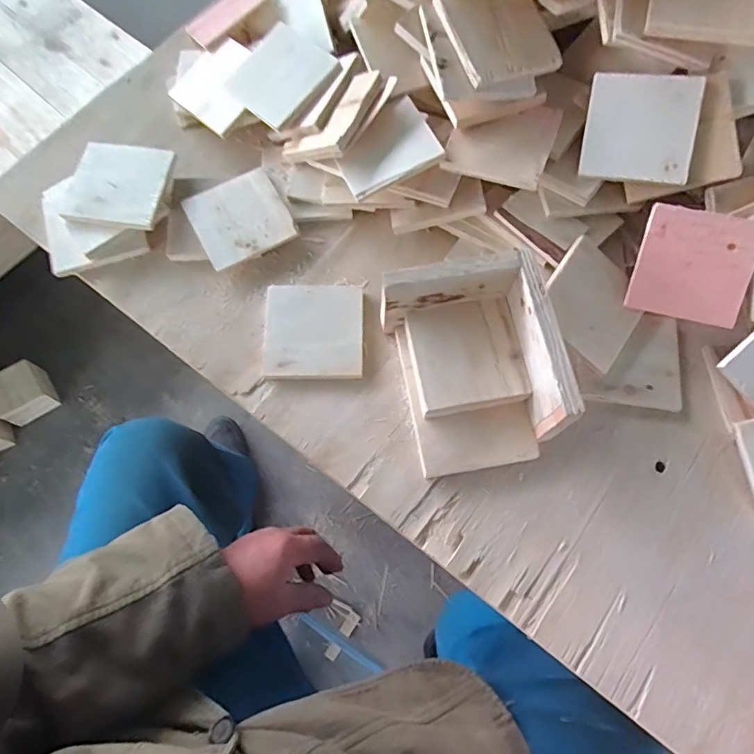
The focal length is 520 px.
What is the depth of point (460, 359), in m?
0.453
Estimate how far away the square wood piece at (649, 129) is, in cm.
47.7
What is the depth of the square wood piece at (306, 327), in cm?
49.8
